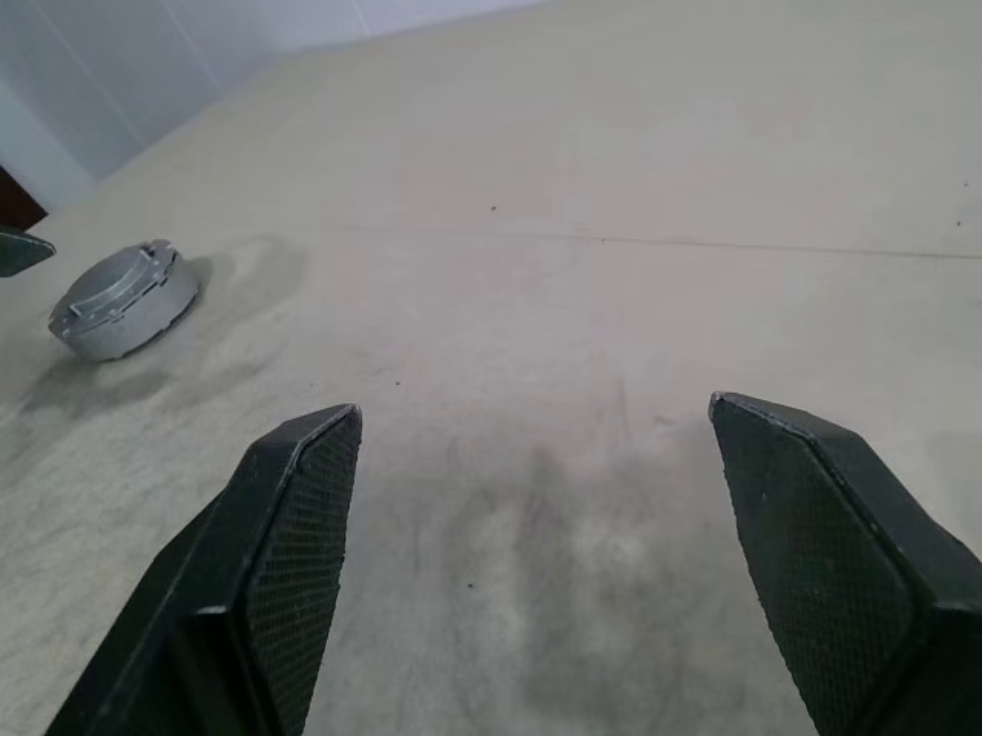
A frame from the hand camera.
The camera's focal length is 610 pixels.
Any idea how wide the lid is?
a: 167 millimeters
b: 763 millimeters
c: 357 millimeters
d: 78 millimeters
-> d
